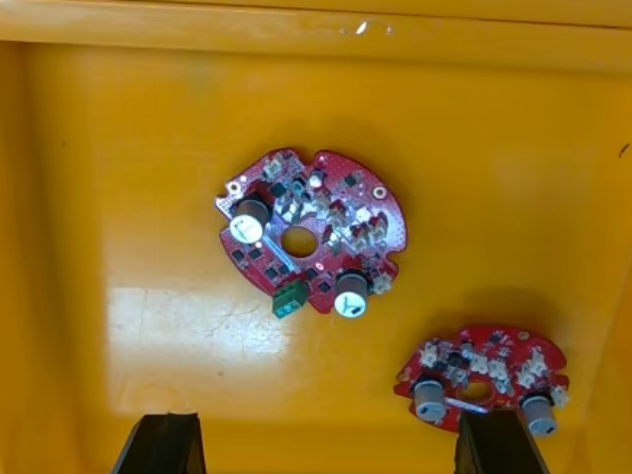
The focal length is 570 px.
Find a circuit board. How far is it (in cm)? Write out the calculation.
Location: (354, 222)
Endpoints: (229, 256), (394, 198)
Size in the image = sqrt((394 - 229)^2 + (256 - 198)^2) = 175 px
True size: about 8.9 cm
Distance = focal length * true size / size in the image = 570 * 8.9 / 175 = 29.0 cm
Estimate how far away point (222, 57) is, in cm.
25.5
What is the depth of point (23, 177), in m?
0.265
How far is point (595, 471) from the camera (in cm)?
32.7
